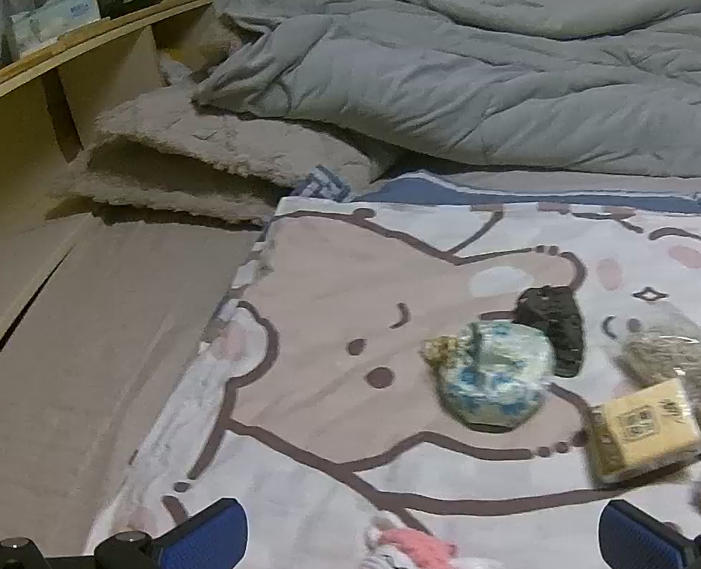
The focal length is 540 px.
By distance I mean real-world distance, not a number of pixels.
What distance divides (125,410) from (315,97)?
47.7 cm

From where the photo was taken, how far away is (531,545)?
0.968 feet

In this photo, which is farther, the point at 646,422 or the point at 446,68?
the point at 446,68

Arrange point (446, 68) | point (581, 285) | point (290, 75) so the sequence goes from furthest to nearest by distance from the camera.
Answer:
point (446, 68) → point (290, 75) → point (581, 285)

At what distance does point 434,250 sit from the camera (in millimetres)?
592

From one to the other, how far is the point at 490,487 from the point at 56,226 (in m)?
0.789

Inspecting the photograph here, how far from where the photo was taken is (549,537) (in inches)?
11.69

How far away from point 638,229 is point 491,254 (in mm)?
182

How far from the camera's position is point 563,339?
0.417 meters

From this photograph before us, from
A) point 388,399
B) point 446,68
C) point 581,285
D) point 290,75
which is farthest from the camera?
point 446,68

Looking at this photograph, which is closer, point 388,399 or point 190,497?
point 190,497

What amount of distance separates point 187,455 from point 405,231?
13.76 inches

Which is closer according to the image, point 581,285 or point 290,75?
point 581,285

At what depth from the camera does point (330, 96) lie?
717 millimetres

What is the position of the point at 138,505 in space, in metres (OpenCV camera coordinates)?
(-0.159, 0.151, 0.343)

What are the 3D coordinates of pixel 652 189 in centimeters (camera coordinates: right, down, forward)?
(42.5, -15.4, 67.9)

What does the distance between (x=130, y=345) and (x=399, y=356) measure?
0.984 ft

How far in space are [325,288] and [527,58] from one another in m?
0.583

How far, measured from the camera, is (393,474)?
364 mm

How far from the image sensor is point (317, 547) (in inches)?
12.70

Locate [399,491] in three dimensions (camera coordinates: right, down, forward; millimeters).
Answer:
(32, 143, 351)

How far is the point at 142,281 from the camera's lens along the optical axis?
0.655 metres

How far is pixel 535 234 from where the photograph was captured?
22.69 inches
